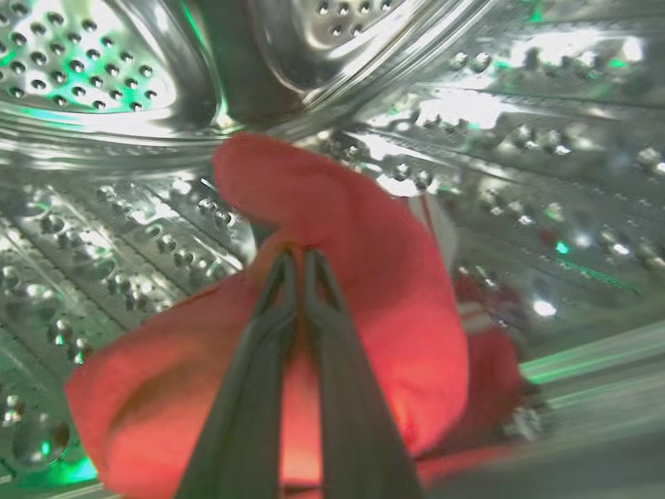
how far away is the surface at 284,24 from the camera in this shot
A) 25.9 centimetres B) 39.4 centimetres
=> A
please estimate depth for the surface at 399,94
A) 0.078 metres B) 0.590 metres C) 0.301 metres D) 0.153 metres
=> C
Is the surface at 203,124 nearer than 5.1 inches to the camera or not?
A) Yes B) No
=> B
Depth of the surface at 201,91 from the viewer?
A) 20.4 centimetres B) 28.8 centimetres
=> B
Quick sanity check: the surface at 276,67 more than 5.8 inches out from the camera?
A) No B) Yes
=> B
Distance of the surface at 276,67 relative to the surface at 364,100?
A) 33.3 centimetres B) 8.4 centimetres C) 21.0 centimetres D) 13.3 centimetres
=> B
